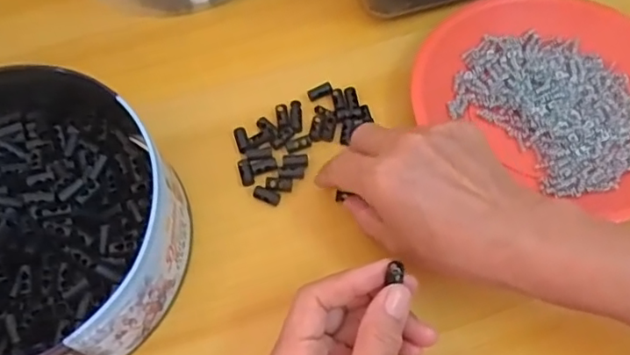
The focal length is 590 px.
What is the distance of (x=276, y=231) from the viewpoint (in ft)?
1.305

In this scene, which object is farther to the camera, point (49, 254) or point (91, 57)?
point (91, 57)

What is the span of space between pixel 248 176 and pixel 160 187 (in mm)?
89

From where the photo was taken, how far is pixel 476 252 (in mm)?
304

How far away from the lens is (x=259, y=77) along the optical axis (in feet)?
1.485

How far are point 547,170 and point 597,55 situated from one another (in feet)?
0.368

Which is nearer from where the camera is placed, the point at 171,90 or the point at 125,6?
the point at 171,90

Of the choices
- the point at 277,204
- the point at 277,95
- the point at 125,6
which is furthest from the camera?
the point at 125,6

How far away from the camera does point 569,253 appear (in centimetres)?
28.6

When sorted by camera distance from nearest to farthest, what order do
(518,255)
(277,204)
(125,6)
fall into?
(518,255) < (277,204) < (125,6)

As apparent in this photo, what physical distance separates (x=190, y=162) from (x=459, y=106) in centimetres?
20.0

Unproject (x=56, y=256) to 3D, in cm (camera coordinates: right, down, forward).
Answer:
(-15.8, 4.8, 35.9)

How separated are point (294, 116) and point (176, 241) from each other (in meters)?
0.132

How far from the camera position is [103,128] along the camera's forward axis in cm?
41.0

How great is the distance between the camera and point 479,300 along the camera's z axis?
1.143 feet

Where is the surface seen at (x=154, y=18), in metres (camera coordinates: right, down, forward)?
(-0.131, -0.131, 0.483)

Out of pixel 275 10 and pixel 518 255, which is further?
pixel 275 10

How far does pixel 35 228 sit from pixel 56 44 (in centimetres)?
17.2

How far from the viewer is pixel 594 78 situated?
0.439m

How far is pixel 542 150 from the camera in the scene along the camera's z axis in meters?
0.412

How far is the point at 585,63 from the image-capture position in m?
0.448

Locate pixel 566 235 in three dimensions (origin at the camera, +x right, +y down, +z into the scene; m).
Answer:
(0.124, 0.029, 0.291)

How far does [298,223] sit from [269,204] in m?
0.024
